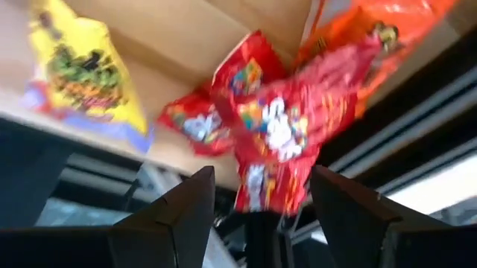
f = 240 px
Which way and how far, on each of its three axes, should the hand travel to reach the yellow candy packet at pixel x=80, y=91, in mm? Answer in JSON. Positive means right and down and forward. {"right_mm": -94, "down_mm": -33, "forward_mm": 26}
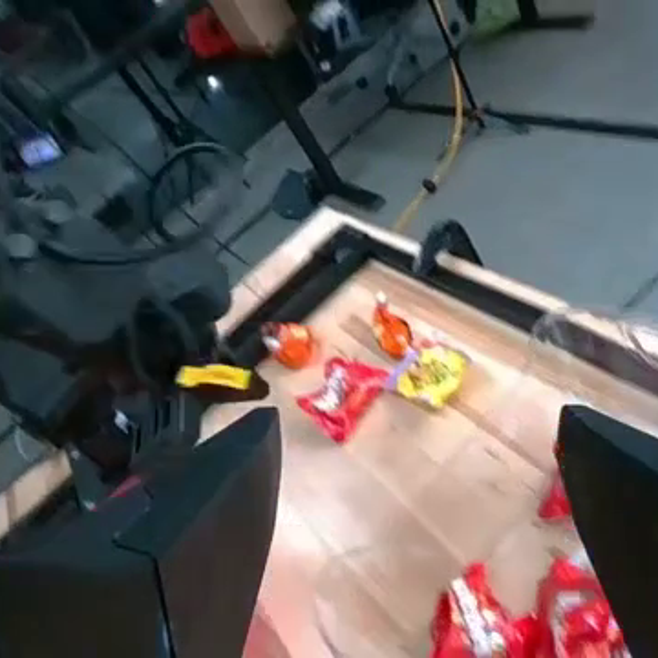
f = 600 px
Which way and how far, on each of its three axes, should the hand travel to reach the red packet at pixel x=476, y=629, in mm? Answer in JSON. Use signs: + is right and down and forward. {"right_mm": 48, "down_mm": 222, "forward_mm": 158}
